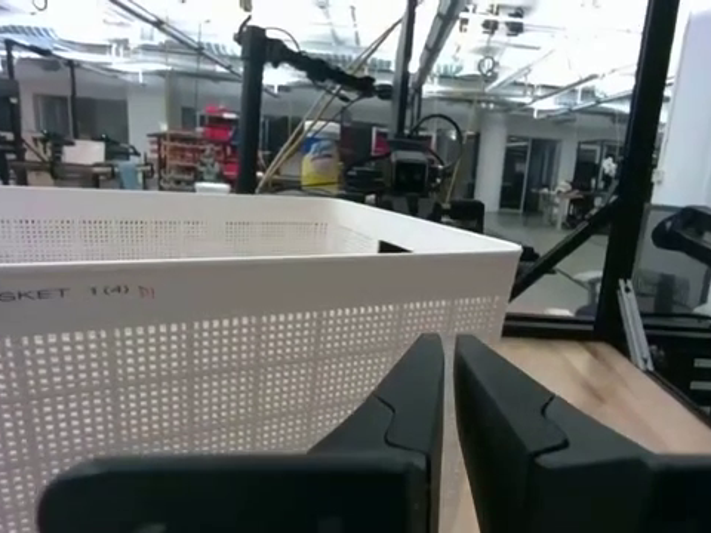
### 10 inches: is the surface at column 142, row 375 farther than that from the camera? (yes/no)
No.

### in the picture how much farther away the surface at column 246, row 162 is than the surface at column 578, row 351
18.6 inches.

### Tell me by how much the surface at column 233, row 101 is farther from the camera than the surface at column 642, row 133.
166.9 inches.

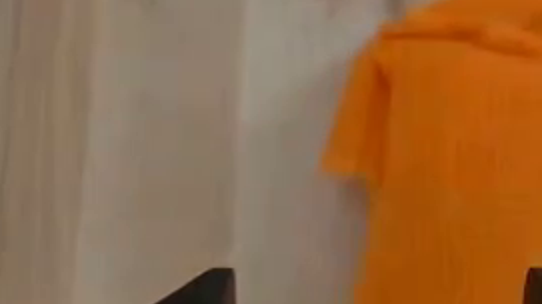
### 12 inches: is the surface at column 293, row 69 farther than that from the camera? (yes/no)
No.

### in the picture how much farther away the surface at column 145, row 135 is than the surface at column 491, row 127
2.2 inches.

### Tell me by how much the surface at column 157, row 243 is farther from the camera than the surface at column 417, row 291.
2.0 inches.

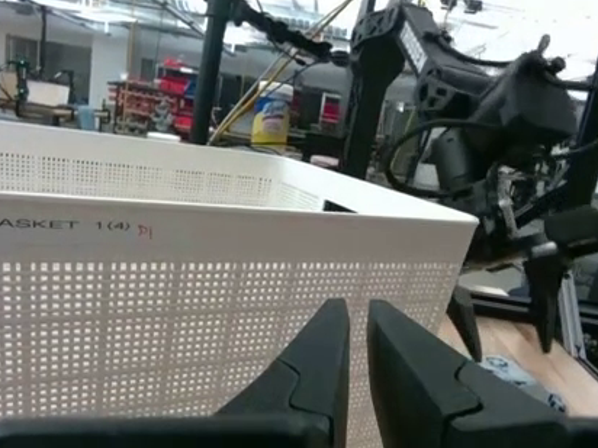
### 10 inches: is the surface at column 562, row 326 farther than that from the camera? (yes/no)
Yes.

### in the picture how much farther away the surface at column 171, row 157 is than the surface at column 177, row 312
7.9 inches.

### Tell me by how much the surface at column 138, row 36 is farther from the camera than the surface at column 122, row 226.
171.9 inches.

